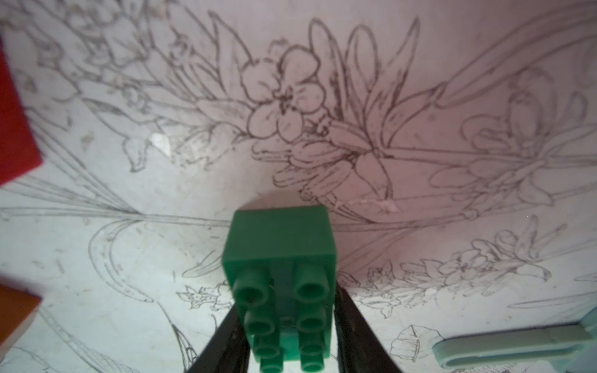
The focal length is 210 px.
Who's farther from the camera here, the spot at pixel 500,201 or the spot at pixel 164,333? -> spot at pixel 164,333
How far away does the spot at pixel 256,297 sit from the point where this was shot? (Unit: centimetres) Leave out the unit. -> 6.1
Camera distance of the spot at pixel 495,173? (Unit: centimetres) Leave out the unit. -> 6.7
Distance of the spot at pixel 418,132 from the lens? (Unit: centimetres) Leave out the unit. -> 5.9
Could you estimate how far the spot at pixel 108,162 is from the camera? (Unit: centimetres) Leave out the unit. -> 6.1
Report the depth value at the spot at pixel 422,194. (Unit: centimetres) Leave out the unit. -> 7.1
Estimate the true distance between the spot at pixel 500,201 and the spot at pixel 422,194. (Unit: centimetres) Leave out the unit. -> 2.9
